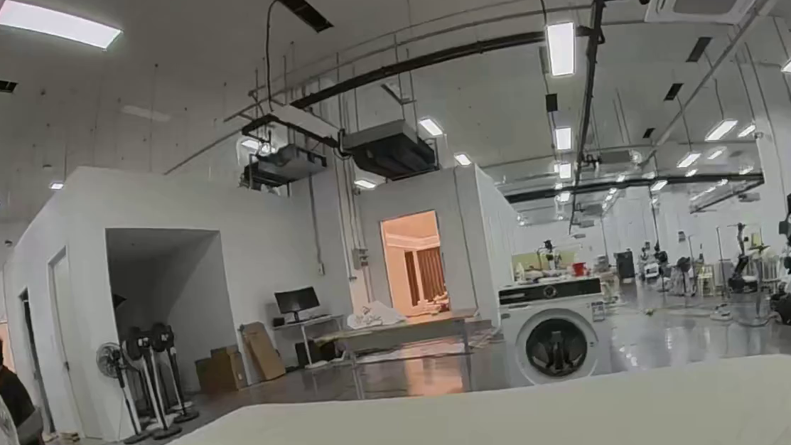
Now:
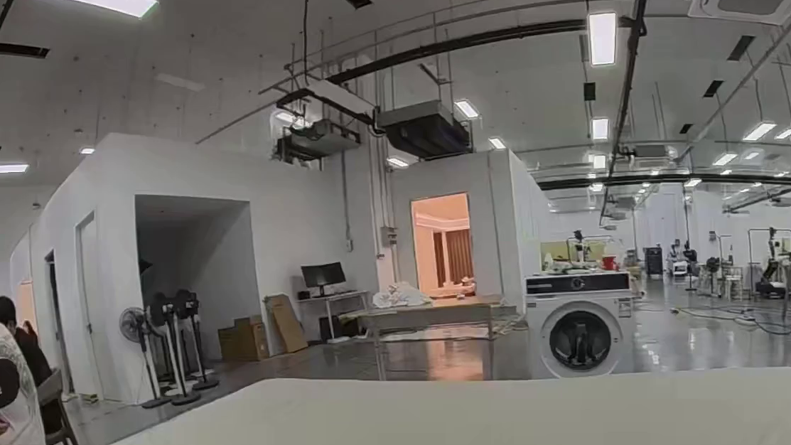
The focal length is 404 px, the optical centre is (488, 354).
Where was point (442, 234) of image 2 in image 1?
[413, 253]
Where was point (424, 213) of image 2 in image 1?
[394, 233]
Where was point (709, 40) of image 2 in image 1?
[667, 43]
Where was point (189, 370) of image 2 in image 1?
[168, 404]
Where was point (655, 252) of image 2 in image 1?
[626, 256]
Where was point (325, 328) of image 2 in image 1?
[302, 354]
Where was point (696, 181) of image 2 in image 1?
[662, 184]
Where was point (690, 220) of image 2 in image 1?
[658, 223]
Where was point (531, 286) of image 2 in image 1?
[504, 297]
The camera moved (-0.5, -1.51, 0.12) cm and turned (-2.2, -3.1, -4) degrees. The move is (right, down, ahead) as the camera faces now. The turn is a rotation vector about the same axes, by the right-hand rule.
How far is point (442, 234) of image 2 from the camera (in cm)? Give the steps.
In image 1: (413, 253)
Lens distortion: small
Without the rotation = (413, 253) rotated by (2.2, 3.1, 4) degrees = (442, 233)
Parallax in y = 233 - 234 = -1 px, too small to triangulate
Depth ≈ 756.9 cm
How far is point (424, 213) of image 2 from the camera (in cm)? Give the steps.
In image 1: (394, 233)
Lens distortion: small
Without the rotation = (394, 233) rotated by (2.2, 3.1, 4) degrees = (425, 212)
Parallax in x = 425 - 424 = 1 px, too small to triangulate
Depth ≈ 746.5 cm
